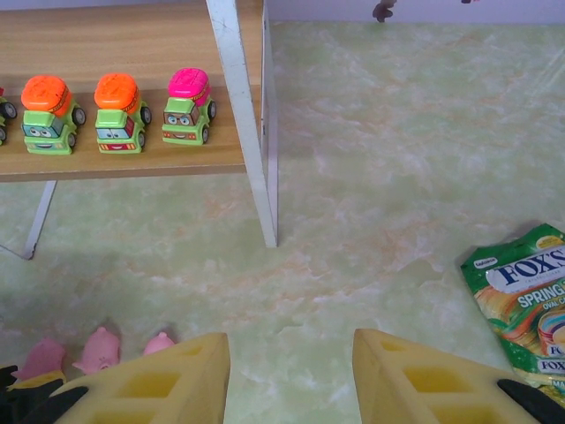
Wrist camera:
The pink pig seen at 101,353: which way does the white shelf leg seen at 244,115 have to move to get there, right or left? left
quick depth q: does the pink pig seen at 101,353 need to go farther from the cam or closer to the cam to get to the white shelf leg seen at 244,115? closer
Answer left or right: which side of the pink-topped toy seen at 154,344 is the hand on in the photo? right
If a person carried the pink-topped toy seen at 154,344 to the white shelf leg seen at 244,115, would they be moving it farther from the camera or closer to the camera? closer
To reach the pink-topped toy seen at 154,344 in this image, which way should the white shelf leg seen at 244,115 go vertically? down
